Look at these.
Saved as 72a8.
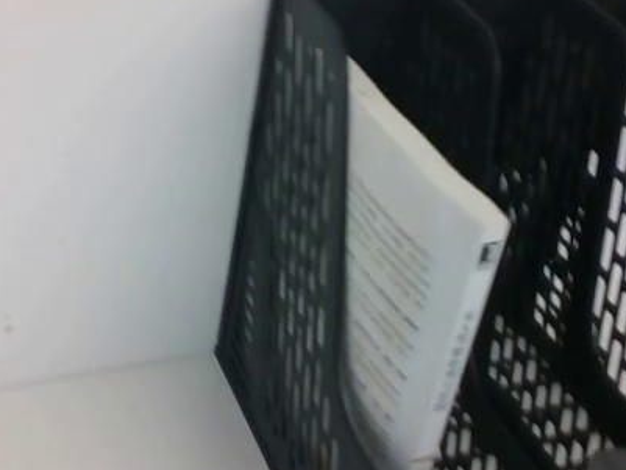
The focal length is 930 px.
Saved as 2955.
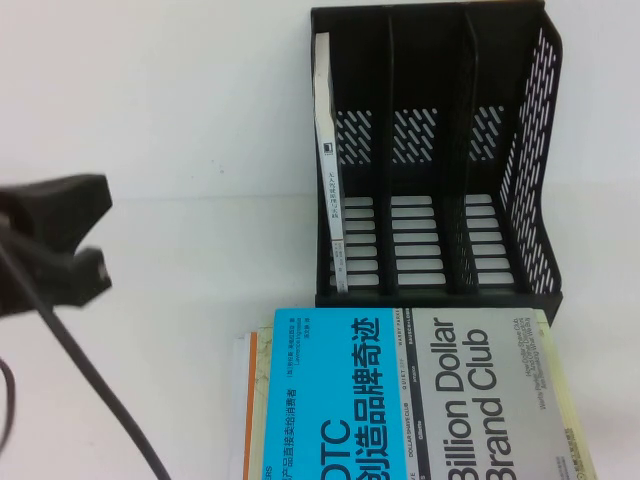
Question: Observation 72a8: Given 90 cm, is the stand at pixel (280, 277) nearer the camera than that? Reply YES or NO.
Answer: YES.

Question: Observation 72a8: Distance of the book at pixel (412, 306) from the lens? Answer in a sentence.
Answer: The distance between the camera and the book at pixel (412, 306) comes out to 40.6 cm.

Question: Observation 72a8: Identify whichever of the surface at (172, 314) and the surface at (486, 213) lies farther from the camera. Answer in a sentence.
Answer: Of the surface at (172, 314) and the surface at (486, 213), the one with the larger depth is the surface at (172, 314).

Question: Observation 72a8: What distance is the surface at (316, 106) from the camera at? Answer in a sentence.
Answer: The surface at (316, 106) lies at roughly 45.6 cm from the camera.

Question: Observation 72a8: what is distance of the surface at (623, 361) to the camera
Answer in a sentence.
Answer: Along the camera's viewing axis, the surface at (623, 361) is 62.5 cm out.

